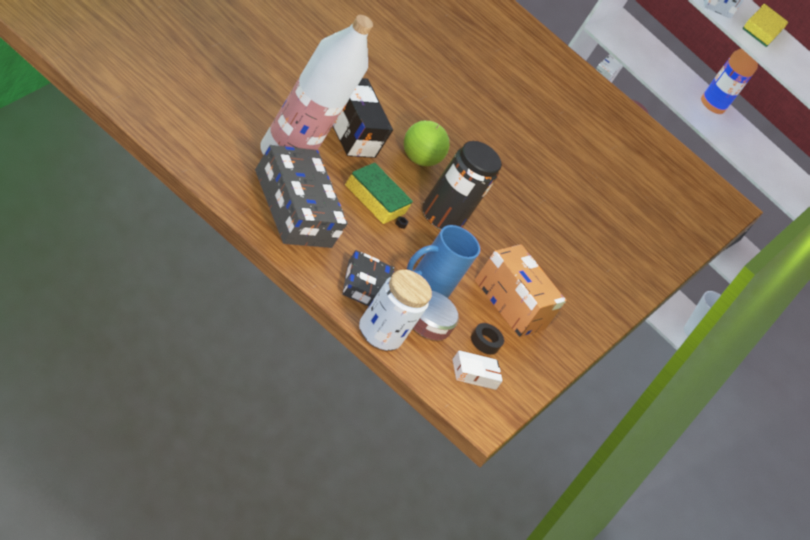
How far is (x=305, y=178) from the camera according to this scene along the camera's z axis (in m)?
4.151

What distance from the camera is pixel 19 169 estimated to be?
5.246 metres

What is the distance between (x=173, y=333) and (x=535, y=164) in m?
0.938

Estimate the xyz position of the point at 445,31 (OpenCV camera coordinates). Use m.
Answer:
(0.075, -0.447, 4.752)

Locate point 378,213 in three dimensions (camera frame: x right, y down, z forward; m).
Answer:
(-0.045, -0.094, 4.264)

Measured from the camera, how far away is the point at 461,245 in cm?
419.4

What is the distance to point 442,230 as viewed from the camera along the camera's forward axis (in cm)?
414.8

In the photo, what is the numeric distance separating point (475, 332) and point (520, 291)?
0.369ft

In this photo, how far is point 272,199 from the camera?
163.42 inches

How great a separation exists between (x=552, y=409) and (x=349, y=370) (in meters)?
0.496

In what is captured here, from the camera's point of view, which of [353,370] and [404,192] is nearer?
[404,192]

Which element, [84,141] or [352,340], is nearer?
[352,340]

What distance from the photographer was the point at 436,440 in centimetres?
526.9

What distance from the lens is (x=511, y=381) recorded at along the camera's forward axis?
4140 millimetres

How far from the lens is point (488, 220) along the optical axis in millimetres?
4411

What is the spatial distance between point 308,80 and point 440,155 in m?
0.356

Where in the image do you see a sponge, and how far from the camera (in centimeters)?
(379,192), 426.5 centimeters

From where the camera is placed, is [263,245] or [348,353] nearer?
[263,245]
